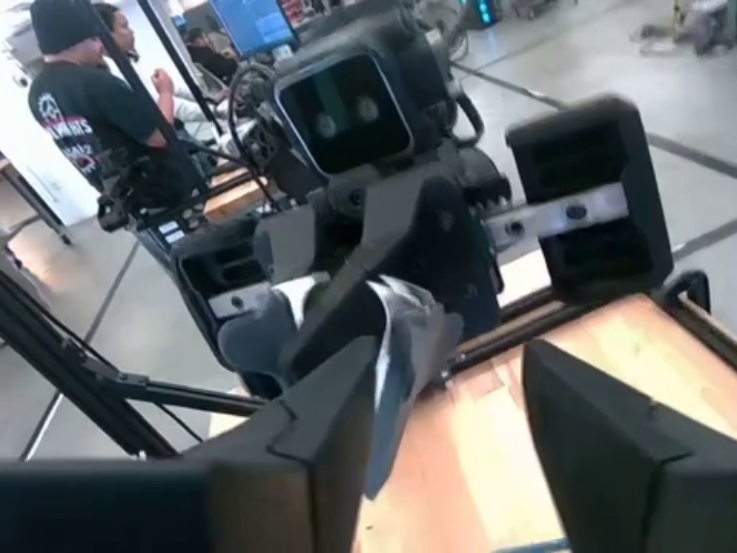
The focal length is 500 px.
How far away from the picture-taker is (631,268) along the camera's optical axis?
0.524 feet

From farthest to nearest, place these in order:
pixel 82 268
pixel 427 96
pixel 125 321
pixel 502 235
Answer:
pixel 82 268
pixel 125 321
pixel 427 96
pixel 502 235

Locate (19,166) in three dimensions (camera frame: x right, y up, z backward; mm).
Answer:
(-3341, 1057, -5027)

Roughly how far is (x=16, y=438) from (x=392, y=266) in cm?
341.3

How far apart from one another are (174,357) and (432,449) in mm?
2399

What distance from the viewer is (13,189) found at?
5.444 meters

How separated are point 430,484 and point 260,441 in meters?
0.589

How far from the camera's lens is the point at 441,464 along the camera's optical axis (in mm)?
612

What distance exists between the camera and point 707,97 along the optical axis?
284.4 cm

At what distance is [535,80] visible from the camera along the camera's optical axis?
4.289m

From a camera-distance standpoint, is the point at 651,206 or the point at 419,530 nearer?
the point at 651,206

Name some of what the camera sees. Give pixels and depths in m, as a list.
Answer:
- person [80,92]: 1.810 m

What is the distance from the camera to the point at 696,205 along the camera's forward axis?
2128 mm

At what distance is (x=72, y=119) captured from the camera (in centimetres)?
184.1

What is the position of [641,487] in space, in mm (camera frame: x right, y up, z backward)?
(35, -27, -60)

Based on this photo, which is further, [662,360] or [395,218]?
[662,360]

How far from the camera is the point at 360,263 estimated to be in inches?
5.66

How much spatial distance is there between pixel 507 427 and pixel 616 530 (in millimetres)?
586
